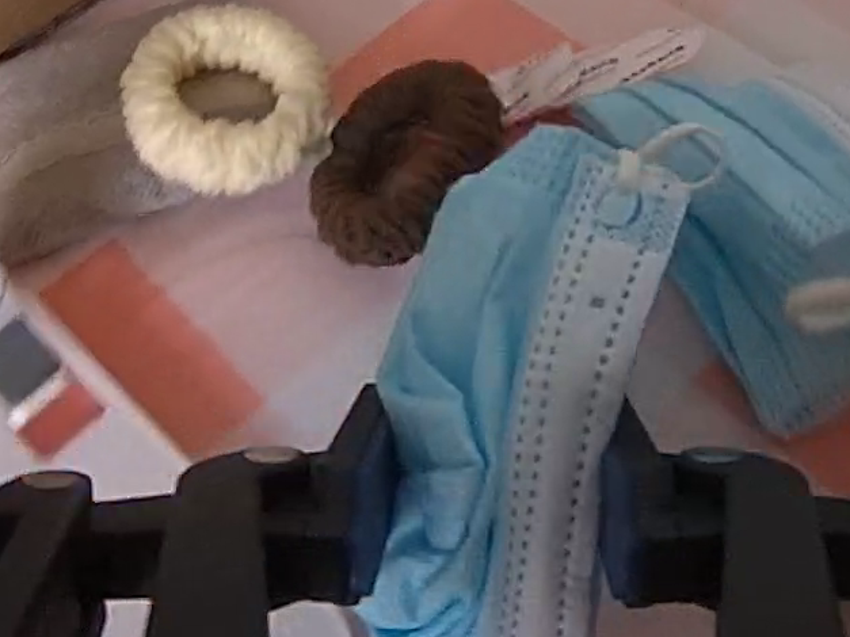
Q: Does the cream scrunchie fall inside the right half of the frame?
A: no
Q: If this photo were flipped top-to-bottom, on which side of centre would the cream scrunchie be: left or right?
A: left
